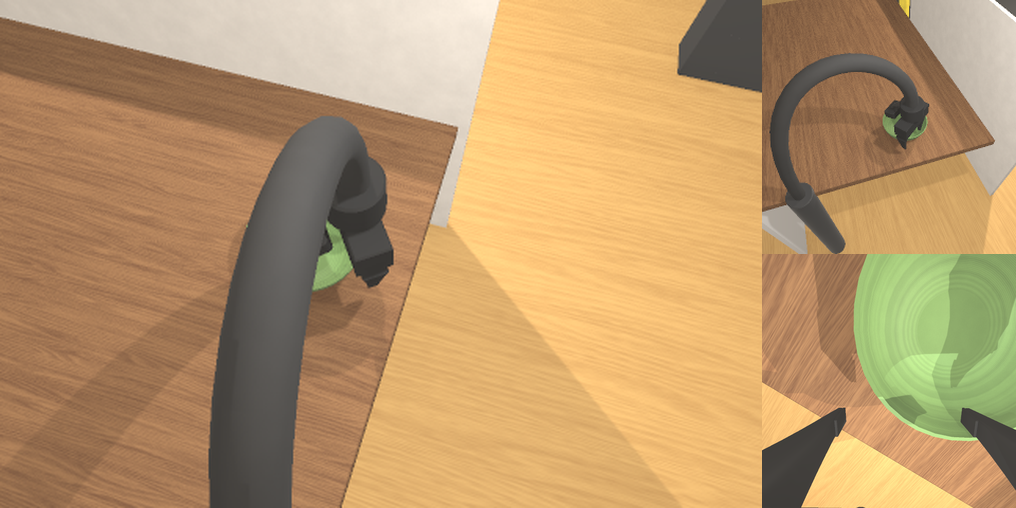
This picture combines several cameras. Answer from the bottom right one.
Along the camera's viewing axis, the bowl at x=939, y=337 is 15.9 centimeters out.
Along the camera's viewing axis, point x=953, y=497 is 110.3 centimeters out.
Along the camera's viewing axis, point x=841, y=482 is 103.6 centimeters out.
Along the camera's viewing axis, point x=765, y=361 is 16.3 centimeters out.
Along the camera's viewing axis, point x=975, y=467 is 20.9 centimeters out.
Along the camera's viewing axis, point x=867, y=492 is 106.5 centimeters out.
